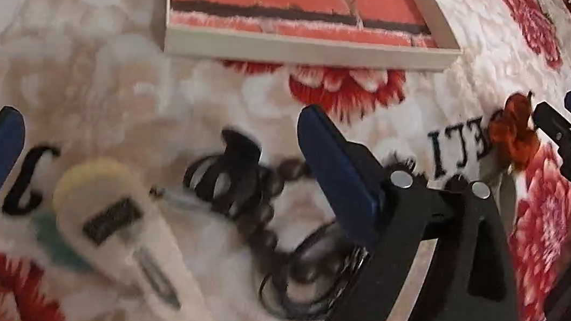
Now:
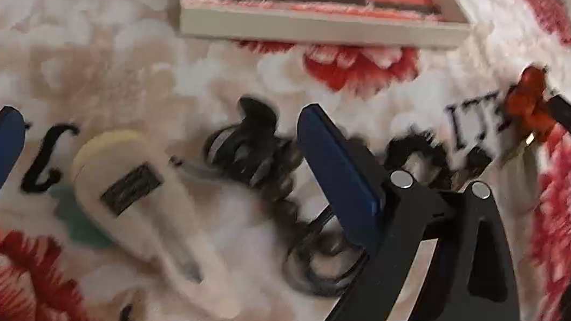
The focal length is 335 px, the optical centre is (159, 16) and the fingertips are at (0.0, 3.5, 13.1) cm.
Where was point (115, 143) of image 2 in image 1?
[96, 175]
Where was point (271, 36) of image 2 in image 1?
[258, 57]
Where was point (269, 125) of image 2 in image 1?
[250, 157]
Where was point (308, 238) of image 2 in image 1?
[284, 267]
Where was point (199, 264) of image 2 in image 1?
[177, 290]
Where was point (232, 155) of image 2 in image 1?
[212, 185]
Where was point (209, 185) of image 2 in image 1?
[187, 215]
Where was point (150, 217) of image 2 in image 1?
[130, 244]
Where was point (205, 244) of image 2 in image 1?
[183, 271]
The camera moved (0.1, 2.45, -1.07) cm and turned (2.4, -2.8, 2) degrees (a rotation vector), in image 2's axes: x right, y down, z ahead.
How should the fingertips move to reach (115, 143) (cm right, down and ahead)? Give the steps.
Match in image 1: (96, 175)
Lens distortion: too large to triangulate
Depth by eye ≈ 16.6 cm
Right of the camera ≈ -2.3 cm
Down from the camera ≈ 6.7 cm
From the fingertips = (right, down, depth) − fingertips = (-2.3, 6.7, 16.6) − (0.0, 3.5, 13.1) = (-2.3, 3.2, 3.5) cm
Is that point where the fingertips would close? no
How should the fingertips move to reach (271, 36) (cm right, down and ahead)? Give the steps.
Match in image 1: (258, 57)
Lens distortion: small
Without the rotation = (258, 57) rotated by (-2.4, 2.8, -2) degrees = (278, 68)
Disparity in y = 68 − 36 = 32 px
Pixels from centre = 68 − 16 = 52 px
Depth = (focal length × move down − pixels from centre × move ahead) ÷ disparity = (335 × 2.45 − 52 × (-1.07)) ÷ 32 = (820.75 − (-55.64)) ÷ 32 = 876.39 ÷ 32 = 27.4 cm
Right of the camera ≈ 9.6 cm
Down from the camera ≈ 1.8 cm
From the fingertips = (right, down, depth) − fingertips = (9.6, 1.8, 27.4) − (0.0, 3.5, 13.1) = (9.6, -1.7, 14.3) cm
Is that point where the fingertips would close? no
